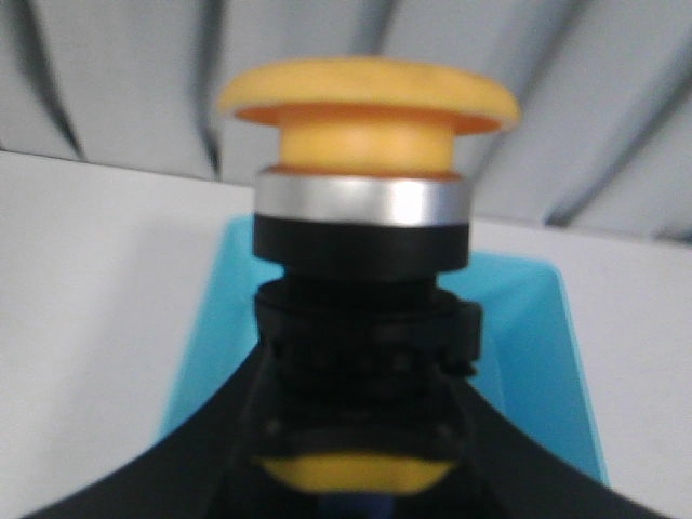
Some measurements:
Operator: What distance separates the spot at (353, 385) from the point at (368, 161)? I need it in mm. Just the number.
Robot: 29
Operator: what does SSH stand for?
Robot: Secure Shell
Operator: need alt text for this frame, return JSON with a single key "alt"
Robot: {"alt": "Wrist camera view of a black tool with a yellow-orange round tip in front of a blue tray on a white surface"}
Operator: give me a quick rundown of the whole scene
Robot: A dark tool with a silver ring and a wide yellow-orange disc at its end fills the middle of the view. Behind it is a light blue tray or bin on a white surface, with grey folded material like a curtain along the top. The background is out of focus, and the tool hides much of the tray.
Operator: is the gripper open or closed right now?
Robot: Neither applies here, since no fingers or jaws are visible, just a tool with a round, suction-cup-like tip.
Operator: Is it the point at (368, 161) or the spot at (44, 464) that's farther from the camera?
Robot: spot at (44, 464)
